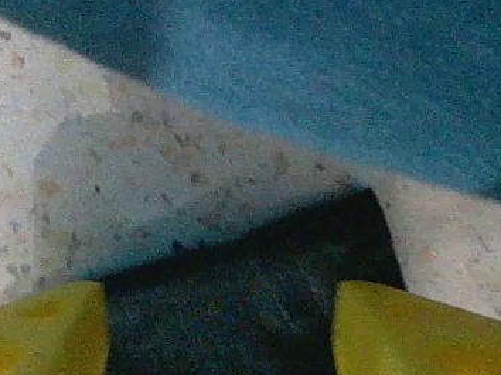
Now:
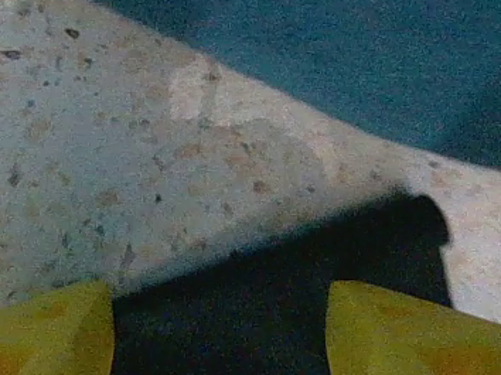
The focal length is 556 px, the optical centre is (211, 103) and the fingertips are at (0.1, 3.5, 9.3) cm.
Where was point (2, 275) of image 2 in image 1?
out of view
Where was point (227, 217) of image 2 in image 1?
[166, 207]
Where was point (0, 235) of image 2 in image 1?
out of view
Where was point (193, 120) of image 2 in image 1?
[124, 113]
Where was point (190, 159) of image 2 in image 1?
[125, 151]
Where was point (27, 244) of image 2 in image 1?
out of view
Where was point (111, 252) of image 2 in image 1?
[57, 239]
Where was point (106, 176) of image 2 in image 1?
[47, 167]
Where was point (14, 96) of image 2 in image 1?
out of view
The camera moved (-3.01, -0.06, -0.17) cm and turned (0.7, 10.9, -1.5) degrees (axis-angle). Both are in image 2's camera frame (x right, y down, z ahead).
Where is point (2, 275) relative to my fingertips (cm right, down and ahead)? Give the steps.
In image 1: out of view, so can't triangulate
Depth ≈ 9.2 cm
Right of the camera = (x - centre x) × depth / focal length = (2 - 211) × 9.2 / 556 = -3.5 cm
Down from the camera = (y - centre y) × depth / focal length = (275 - 103) × 9.2 / 556 = 2.8 cm
From the fingertips = (right, down, depth) - fingertips = (-3.5, 2.8, 9.2) - (0.1, 3.5, 9.3) = (-3.6, -0.7, -0.1) cm
If I closed now, would that point be between the fingertips? maybe
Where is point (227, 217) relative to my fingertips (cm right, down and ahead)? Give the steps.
In image 1: (166, 207)
Lens distortion: small
Without the rotation = (166, 207) rotated by (-0.7, -10.9, 1.5) degrees = (53, 215)
Parallax in x = 53 - 227 = -174 px
Pixels from centre = 53 - 211 = -158 px
Depth = (focal length × move right - pixels from centre × move ahead) / parallax = (556 × (-3.01) - (-158) × (-0.17)) / (-174) = (-1673.56 - 26.86) / (-174) = -1700.42 / (-174) = 9.8 cm
Right of the camera = (x - centre x) × depth / focal length = (227 - 211) × 9.8 / 556 = 0.3 cm
Down from the camera = (y - centre y) × depth / focal length = (217 - 103) × 9.8 / 556 = 2.0 cm
From the fingertips = (right, down, depth) - fingertips = (0.3, 2.0, 9.8) - (0.1, 3.5, 9.3) = (0.2, -1.5, 0.5) cm
If I closed now, would that point be between the fingertips? maybe
